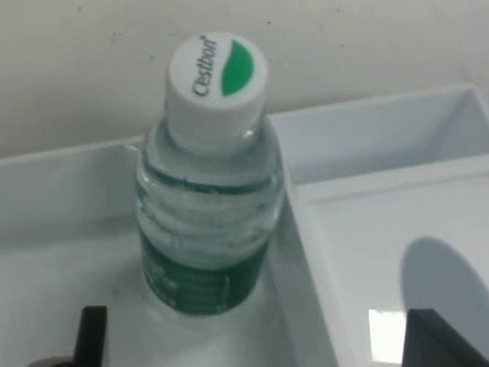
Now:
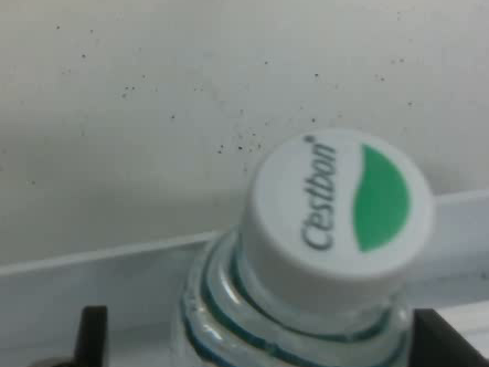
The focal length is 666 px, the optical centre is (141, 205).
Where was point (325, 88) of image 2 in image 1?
[275, 32]
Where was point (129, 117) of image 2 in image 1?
[116, 57]
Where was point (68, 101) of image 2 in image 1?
[67, 44]
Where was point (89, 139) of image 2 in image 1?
[84, 75]
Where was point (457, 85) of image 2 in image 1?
[383, 28]
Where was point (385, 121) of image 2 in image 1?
[322, 57]
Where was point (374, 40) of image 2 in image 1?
out of view
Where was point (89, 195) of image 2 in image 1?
[84, 118]
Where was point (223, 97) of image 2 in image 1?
[193, 40]
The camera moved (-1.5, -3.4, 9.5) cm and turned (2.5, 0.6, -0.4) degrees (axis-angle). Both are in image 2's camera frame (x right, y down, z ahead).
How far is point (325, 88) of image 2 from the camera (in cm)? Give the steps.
Match in image 1: (275, 32)
Lens distortion: small
Without the rotation = (275, 32) rotated by (-2.5, -0.6, 0.4) degrees = (268, 64)
Disparity in x = 268 − 325 = -57 px
Pixels from centre = 268 − 141 = 127 px
Depth = (focal length × move right − pixels from centre × move ahead) ÷ disparity = (666 × (-1.5) − 127 × 9.5) ÷ (-57) = (-999 − 1206.5) ÷ (-57) = -2205.5 ÷ (-57) = 38.7 cm
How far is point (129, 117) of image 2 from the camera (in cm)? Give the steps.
Match in image 1: (116, 57)
Lens distortion: small
Without the rotation = (116, 57) rotated by (-2.5, -0.6, 0.4) degrees = (110, 87)
Disparity in y = 87 − 117 = -30 px
Pixels from centre = 87 − 205 = -118 px
Depth = (focal length × move down − pixels from centre × move ahead) ÷ disparity = (666 × (-3.4) − (-118) × 9.5) ÷ (-30) = (-2264.4 − (-1121)) ÷ (-30) = -1143.4 ÷ (-30) = 38.1 cm
